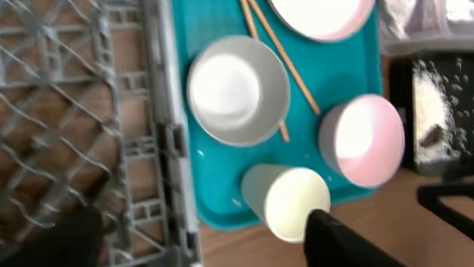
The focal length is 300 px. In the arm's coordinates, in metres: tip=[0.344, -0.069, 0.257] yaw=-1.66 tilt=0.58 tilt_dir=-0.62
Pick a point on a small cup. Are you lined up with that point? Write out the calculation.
Small cup: pixel (284, 190)
Going straight down, the gripper lands at: (132, 151)
Error right in the picture: about 0.146 m
Error up in the picture: about -0.036 m
Picture right, in the arm's axes = (cos(yaw), sin(yaw)) = (cos(-1.66), sin(-1.66)) = (-0.089, -0.996)
Picture up, in the arm's axes = (-sin(yaw), cos(yaw)) = (0.996, -0.089)
Move = error right * picture right + error up * picture up = 0.146 * (-0.089, -0.996) + (-0.036) * (0.996, -0.089) = (-0.049, -0.142) m
Goal = tip + move = (0.344, -0.069) + (-0.049, -0.142) = (0.295, -0.211) m
Distance to move = sqrt((-0.049)^2 + (-0.142)^2) = 0.150 m
Lined up (within 0.02 m)? 0.150 >= 0.02, so no
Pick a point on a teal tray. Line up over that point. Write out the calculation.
Teal tray: pixel (338, 66)
Going straight down, the gripper lands at: (132, 151)
Error right in the picture: about 0.285 m
Error up in the picture: about 0.115 m
Picture right, in the arm's axes = (cos(yaw), sin(yaw)) = (cos(-1.66), sin(-1.66)) = (-0.089, -0.996)
Picture up, in the arm's axes = (-sin(yaw), cos(yaw)) = (0.996, -0.089)
Move = error right * picture right + error up * picture up = 0.285 * (-0.089, -0.996) + 0.115 * (0.996, -0.089) = (0.089, -0.294) m
Goal = tip + move = (0.344, -0.069) + (0.089, -0.294) = (0.433, -0.363) m
Distance to move = sqrt(0.089^2 + (-0.294)^2) = 0.307 m
Already lined up (within 0.02 m)? 0.307 >= 0.02, so no
